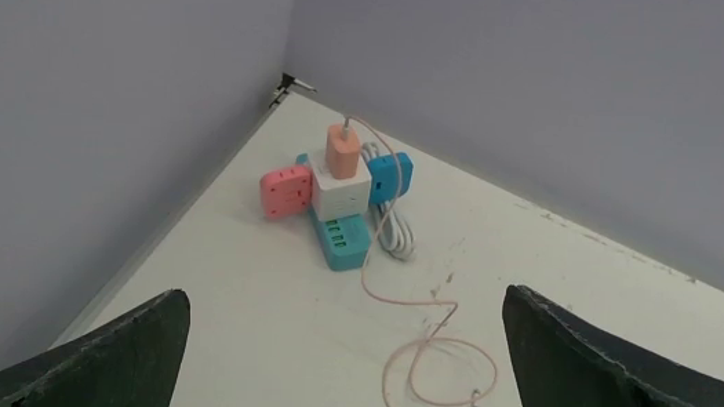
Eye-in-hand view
Measured sideways from the fingers, the position of the white cube socket @ x=338, y=192 is 3.1cm left.
The forward offset of the white cube socket @ x=338, y=192 from the gripper's fingertips along the gripper's axis is 32.1cm.
